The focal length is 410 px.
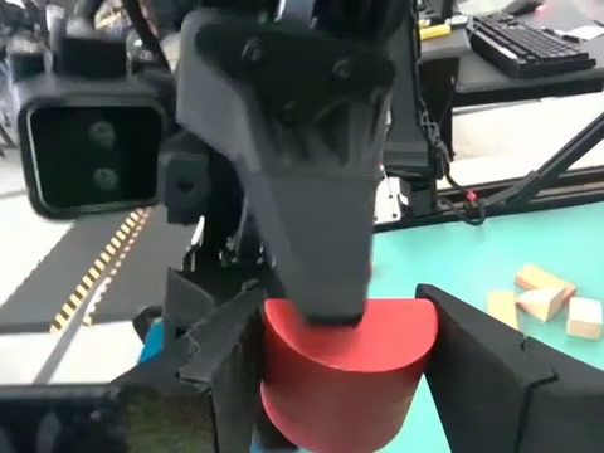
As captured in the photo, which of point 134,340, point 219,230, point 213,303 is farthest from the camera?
point 134,340

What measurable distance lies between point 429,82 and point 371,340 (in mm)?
885

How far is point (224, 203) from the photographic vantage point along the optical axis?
0.502 feet

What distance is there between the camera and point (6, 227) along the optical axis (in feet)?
9.037

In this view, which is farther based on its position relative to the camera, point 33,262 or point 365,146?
point 33,262

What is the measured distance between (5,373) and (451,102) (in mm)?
2002

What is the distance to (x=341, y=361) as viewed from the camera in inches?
3.18

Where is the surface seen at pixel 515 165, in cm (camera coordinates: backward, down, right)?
(-69.3, -10.5, 36.6)

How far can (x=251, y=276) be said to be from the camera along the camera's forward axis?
0.459ft

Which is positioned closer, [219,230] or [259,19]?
[259,19]

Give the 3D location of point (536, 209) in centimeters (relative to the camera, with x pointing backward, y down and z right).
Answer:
(-59.8, -2.5, 34.8)

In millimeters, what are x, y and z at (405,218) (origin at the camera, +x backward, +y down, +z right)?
(-639, -13, 163)

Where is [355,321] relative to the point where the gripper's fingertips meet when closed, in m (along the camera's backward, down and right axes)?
(0.021, 0.001, 0.001)

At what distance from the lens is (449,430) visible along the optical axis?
0.084 m

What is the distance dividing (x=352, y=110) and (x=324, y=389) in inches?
2.56

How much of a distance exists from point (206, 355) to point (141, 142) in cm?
10.2

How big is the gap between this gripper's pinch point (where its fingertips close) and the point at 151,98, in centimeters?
9.4

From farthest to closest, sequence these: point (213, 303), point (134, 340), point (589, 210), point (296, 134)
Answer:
point (134, 340), point (589, 210), point (213, 303), point (296, 134)

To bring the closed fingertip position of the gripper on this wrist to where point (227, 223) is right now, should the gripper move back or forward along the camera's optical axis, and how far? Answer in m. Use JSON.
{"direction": "forward", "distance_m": 0.046}

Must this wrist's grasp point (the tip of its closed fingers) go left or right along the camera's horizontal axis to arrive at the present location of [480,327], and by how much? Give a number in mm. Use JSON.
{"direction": "right", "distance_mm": 23}

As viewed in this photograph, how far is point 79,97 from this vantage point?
5.08 inches

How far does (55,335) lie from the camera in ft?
6.006

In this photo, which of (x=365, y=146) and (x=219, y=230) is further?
(x=219, y=230)

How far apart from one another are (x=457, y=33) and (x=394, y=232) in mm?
563

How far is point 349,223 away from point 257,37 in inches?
1.95

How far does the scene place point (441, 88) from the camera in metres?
0.871

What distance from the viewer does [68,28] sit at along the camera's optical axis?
0.127 meters
